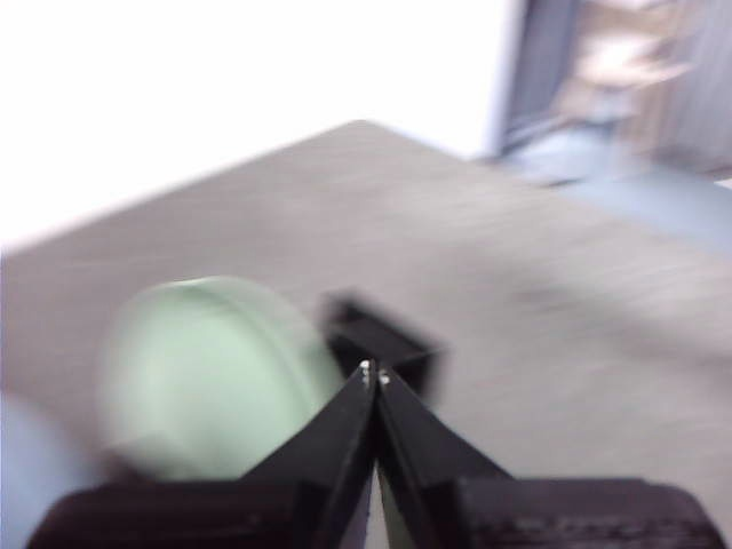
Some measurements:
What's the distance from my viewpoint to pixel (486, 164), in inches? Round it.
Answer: ~37 in
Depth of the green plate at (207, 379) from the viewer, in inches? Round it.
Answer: ~15 in
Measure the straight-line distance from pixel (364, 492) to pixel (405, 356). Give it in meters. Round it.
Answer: ~0.35 m
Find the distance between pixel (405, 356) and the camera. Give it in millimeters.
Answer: ~459 mm
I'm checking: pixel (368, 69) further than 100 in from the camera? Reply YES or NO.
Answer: NO
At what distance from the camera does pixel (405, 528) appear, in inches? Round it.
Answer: ~3 in
